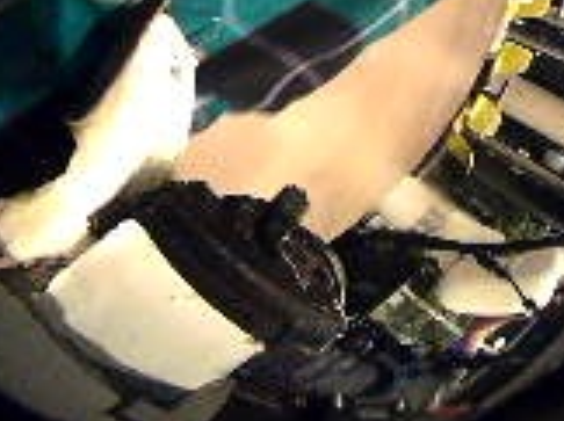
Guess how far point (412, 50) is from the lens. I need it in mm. 175
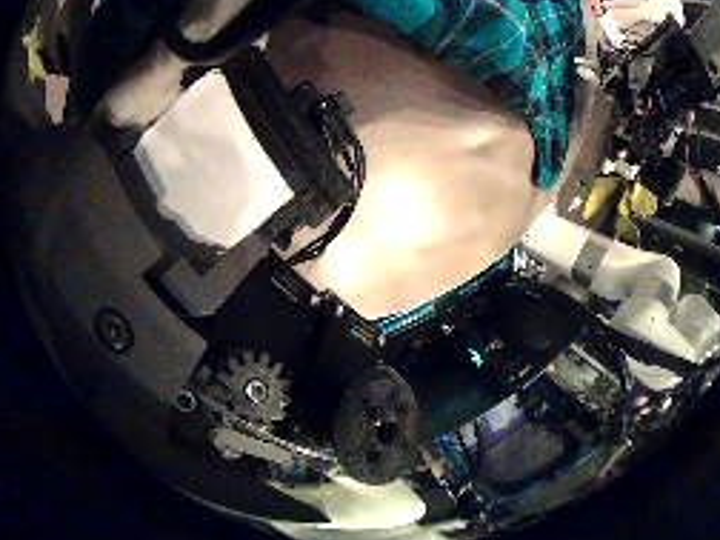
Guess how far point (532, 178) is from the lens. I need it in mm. 214
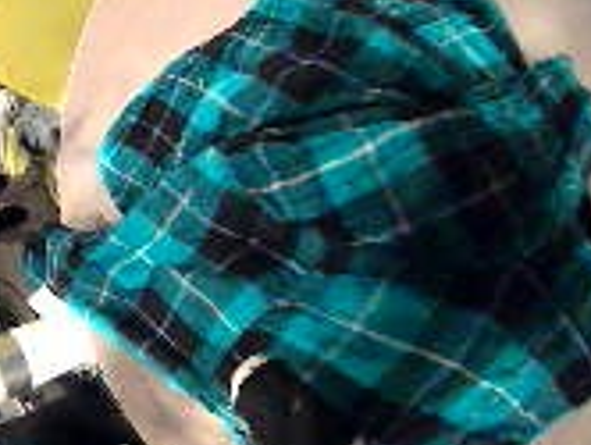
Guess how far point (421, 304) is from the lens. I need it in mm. 91
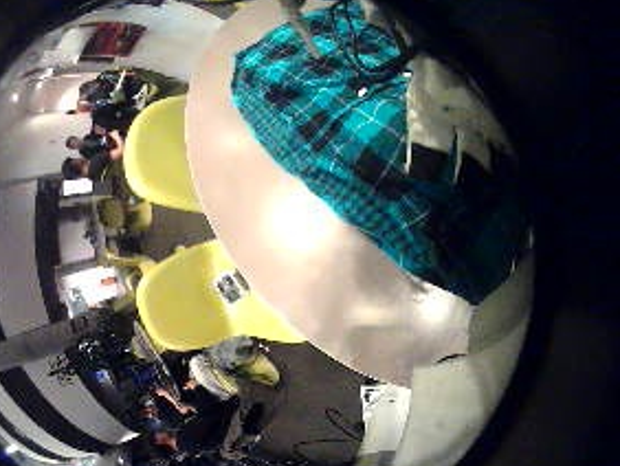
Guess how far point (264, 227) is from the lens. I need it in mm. 229
